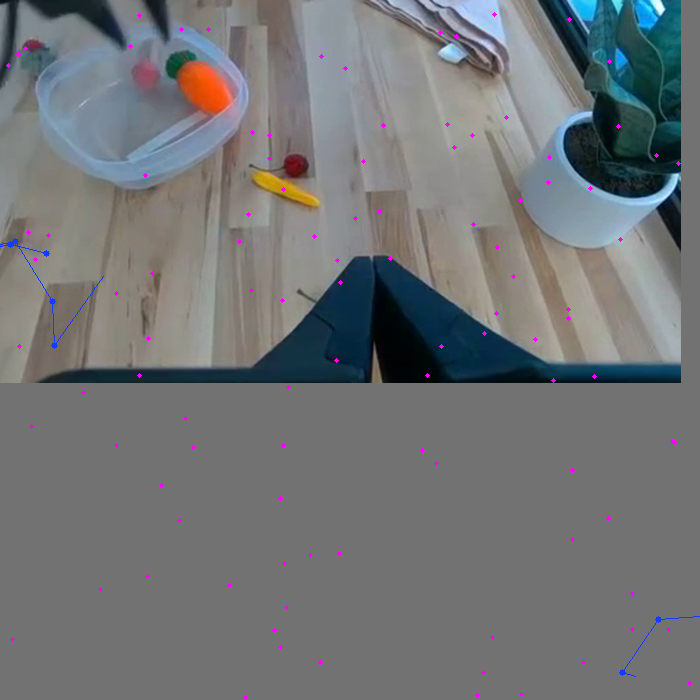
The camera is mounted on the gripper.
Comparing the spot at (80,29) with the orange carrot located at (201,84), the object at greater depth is the spot at (80,29).
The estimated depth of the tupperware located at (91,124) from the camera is 42.8 centimeters.
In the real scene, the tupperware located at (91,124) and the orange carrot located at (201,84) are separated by 11.8 centimeters, point to point.
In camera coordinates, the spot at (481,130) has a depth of 45.8 centimeters.
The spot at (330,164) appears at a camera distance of 42.1 centimeters.
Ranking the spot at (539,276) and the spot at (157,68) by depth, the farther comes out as the spot at (157,68).
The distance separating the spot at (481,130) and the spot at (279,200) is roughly 21.8 centimeters.
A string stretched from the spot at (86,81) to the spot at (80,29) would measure 9.3 centimeters.
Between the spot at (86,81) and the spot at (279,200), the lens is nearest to the spot at (279,200).
